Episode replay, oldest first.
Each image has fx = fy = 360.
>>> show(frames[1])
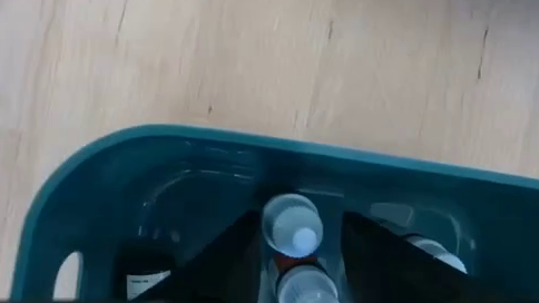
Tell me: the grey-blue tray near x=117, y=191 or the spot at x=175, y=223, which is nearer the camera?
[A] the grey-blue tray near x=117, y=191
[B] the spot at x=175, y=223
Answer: A
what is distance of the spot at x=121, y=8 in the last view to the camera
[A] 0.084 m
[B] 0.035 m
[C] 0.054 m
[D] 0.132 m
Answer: D
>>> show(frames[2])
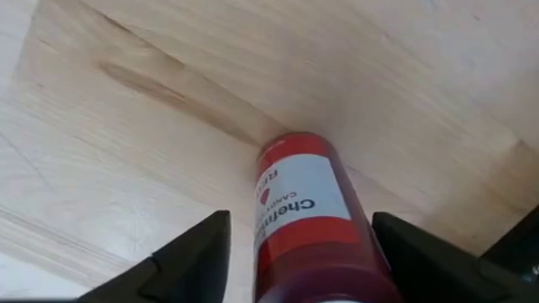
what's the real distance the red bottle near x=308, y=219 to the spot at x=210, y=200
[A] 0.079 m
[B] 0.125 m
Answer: A
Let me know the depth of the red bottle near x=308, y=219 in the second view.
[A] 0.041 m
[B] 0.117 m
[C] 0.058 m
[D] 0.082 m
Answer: D
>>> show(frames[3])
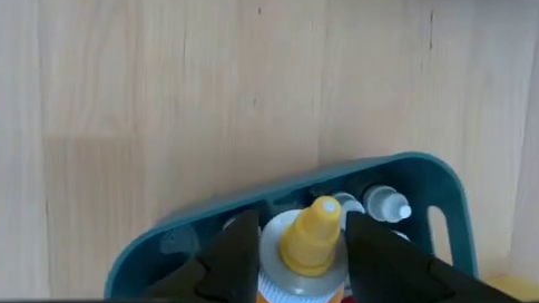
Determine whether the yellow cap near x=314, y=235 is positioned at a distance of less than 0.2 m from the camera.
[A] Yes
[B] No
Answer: A
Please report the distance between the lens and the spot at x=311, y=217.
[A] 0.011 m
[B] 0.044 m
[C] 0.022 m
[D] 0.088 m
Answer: D
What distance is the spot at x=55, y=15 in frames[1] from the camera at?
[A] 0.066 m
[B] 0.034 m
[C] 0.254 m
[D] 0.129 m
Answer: D
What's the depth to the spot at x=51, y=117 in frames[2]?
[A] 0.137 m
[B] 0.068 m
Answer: A
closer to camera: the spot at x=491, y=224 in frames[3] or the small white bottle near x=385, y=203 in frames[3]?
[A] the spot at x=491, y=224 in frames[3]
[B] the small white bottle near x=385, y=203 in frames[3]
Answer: B
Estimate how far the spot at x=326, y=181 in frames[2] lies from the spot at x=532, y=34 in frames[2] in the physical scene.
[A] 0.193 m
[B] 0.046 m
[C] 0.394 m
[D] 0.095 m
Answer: D
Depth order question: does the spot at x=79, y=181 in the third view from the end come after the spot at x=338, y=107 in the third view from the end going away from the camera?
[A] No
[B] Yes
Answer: A
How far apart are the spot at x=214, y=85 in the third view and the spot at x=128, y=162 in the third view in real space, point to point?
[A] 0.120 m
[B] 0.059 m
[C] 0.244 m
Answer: B
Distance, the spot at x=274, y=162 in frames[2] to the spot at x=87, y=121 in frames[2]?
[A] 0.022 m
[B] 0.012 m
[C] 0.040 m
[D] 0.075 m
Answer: D
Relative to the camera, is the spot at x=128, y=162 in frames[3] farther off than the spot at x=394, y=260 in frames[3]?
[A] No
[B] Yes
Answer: B
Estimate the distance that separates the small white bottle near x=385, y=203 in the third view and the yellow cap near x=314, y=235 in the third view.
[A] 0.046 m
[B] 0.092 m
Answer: B
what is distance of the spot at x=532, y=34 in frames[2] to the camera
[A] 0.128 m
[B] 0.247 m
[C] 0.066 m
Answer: A
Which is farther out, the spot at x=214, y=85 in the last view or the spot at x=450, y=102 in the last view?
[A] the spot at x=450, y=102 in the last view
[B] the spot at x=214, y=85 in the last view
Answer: A
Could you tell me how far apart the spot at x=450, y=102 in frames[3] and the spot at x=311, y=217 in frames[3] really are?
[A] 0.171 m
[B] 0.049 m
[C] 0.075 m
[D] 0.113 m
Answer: A
